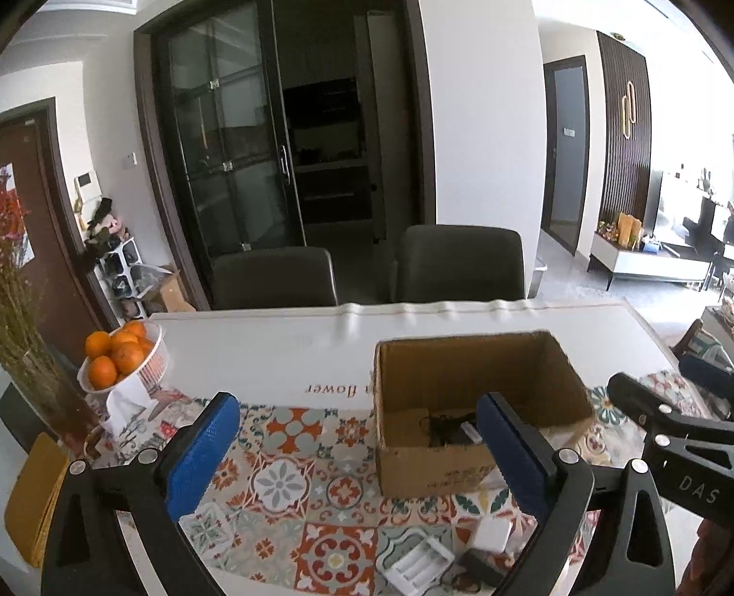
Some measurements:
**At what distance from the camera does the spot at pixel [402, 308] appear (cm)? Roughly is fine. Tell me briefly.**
Around 68 centimetres.

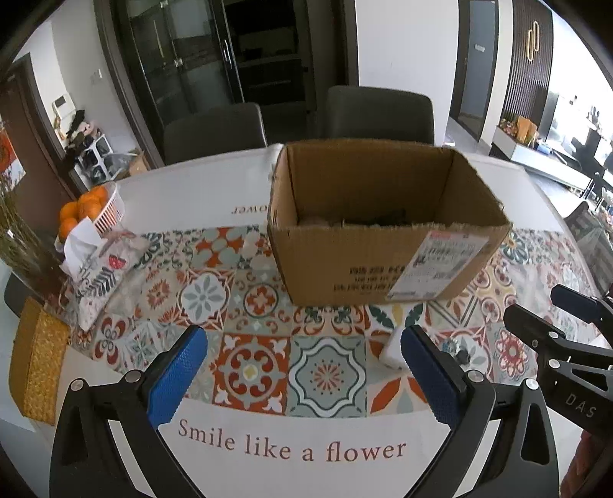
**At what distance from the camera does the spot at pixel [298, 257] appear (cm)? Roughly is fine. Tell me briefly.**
Around 21 centimetres.

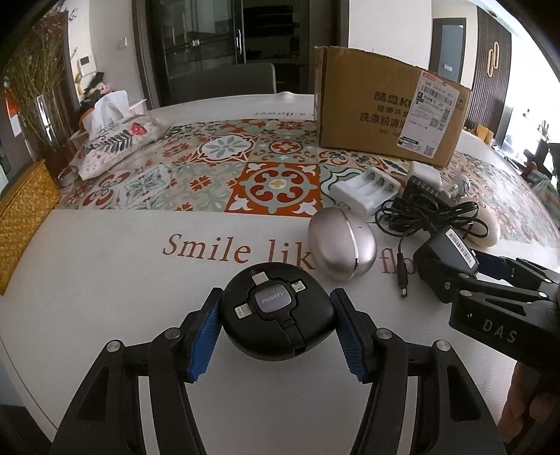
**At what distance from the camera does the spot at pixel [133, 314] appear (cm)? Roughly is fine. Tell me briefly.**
Around 13 centimetres.

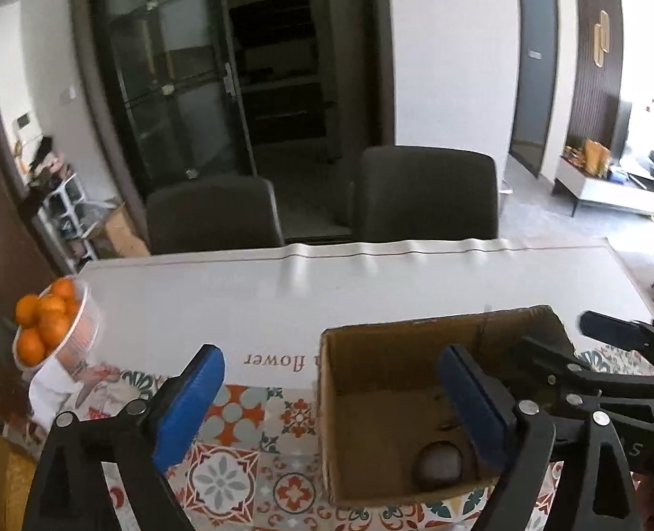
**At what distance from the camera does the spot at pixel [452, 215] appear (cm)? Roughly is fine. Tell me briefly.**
Around 68 centimetres.

